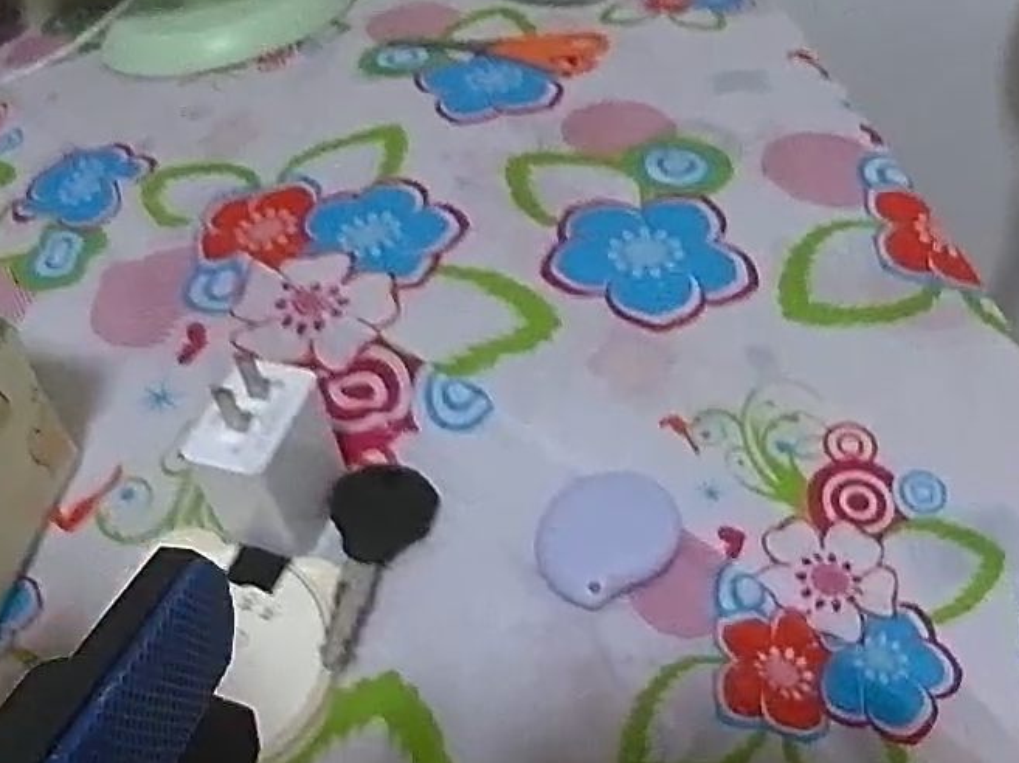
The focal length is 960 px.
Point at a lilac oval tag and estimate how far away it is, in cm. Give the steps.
Position in the image: (610, 535)
Opposite edges: (537, 568), (673, 500)
Apparent size = √((673 - 537)² + (568 - 500)²) = 152 px
True size ≈ 4.3 cm
Distance from the camera = focal length × true size / apparent size = 960 × 4.3 / 152 = 27.2 cm
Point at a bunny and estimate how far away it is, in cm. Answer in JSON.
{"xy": [284, 659], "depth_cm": 22.4}
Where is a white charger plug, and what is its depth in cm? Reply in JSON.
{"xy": [261, 450], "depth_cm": 23.7}
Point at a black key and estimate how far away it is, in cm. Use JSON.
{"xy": [385, 512], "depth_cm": 26.8}
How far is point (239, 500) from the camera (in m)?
0.241
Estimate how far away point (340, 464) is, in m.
0.278
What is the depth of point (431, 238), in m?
0.383
